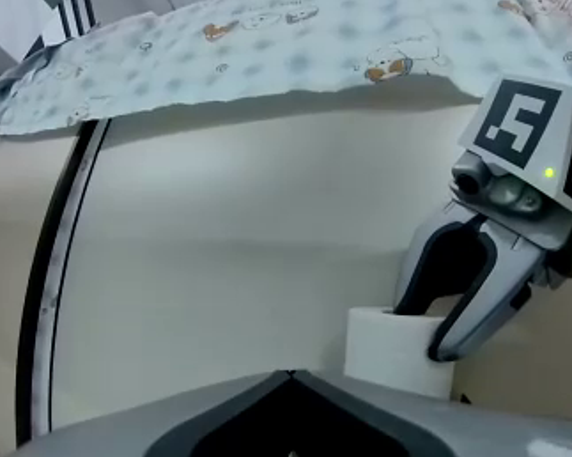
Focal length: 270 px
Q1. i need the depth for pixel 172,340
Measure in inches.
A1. Roughly 13 in.

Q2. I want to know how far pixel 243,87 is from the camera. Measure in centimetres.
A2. The depth is 38 cm.

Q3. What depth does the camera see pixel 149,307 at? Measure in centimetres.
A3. It's roughly 35 cm from the lens.

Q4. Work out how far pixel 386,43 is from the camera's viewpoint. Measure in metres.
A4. That's 0.33 m.

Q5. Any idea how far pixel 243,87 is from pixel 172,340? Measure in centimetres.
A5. Looks like 38 cm.

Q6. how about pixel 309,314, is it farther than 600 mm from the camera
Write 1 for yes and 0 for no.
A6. 0

